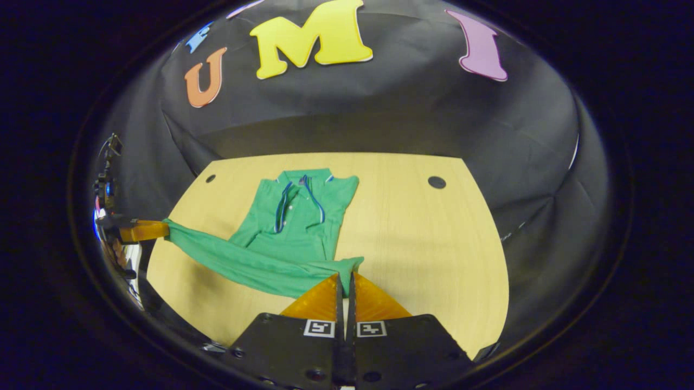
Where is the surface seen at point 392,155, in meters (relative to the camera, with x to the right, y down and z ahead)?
(0.150, -0.171, 0.558)

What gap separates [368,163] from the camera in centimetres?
53.0

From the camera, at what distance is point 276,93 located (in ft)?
1.26

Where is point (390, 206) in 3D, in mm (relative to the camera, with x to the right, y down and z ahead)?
(100, 18, 403)

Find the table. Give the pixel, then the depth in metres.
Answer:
[423, 233], 0.342 metres

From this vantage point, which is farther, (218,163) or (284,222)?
(218,163)

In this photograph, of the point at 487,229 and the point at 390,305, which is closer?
the point at 390,305

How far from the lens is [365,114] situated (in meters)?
0.42

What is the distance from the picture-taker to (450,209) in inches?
14.88

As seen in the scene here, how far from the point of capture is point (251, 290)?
260 millimetres

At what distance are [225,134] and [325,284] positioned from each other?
0.71 meters

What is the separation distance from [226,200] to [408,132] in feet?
2.00

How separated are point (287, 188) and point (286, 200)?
0.03 m

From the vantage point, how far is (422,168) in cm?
49.7

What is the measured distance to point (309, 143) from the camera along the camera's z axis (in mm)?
550

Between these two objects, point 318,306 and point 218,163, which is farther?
point 218,163

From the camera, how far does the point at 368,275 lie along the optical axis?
11.39 inches

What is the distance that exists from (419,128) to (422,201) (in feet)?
0.80
